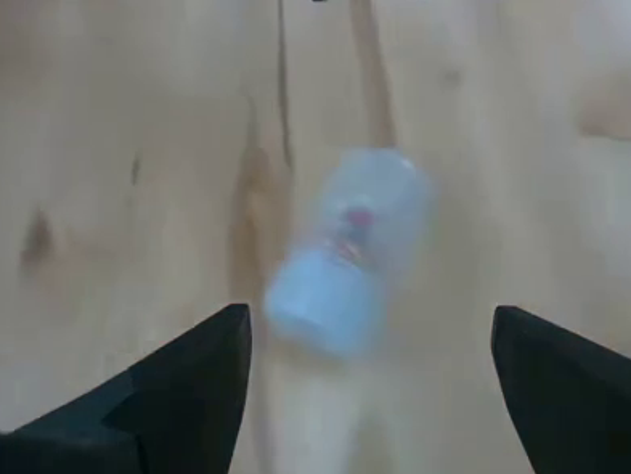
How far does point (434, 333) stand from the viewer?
182 millimetres

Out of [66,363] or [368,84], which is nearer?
[66,363]

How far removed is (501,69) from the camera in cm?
25.5

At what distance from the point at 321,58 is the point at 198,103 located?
62mm

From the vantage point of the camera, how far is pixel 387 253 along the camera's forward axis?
0.194m

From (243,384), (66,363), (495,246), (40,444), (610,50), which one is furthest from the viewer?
(610,50)

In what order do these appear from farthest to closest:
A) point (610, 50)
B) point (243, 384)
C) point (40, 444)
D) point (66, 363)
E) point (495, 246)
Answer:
point (610, 50) > point (495, 246) > point (66, 363) > point (243, 384) > point (40, 444)

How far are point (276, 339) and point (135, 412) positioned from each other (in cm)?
11.0

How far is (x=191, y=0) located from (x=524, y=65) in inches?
6.52

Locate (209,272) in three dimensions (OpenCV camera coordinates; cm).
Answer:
(-3.6, 1.2, 18.0)

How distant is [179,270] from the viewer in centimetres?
17.8

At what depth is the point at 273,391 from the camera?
16.4 cm

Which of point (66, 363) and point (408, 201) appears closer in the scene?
point (66, 363)

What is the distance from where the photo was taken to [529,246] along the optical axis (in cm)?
20.7

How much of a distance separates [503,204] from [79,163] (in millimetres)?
167

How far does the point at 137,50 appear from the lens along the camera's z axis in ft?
0.730

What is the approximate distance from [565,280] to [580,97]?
0.107 metres

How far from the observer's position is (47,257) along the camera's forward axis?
0.567 ft

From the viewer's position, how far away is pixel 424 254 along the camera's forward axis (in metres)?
0.197

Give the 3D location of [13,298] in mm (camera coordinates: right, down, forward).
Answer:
(-95, 19, 165)

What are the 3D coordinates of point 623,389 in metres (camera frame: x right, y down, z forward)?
(0.041, 0.020, 0.067)

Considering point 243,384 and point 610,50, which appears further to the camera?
point 610,50

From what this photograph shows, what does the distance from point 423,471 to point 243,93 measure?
0.159 meters
